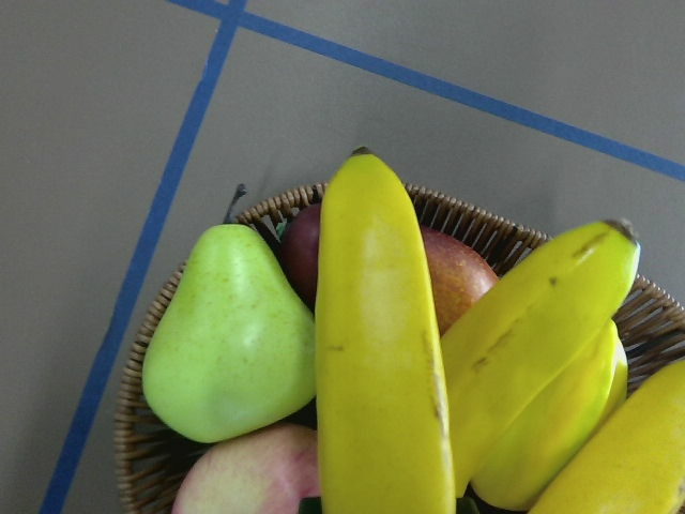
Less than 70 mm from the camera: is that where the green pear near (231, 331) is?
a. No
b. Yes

a

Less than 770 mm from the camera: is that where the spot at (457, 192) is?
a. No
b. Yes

b

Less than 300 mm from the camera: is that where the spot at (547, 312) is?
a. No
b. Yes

b

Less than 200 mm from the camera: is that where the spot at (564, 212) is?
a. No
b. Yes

a

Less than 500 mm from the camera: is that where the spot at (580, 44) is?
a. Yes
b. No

a

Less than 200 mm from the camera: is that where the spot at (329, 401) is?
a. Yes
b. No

a

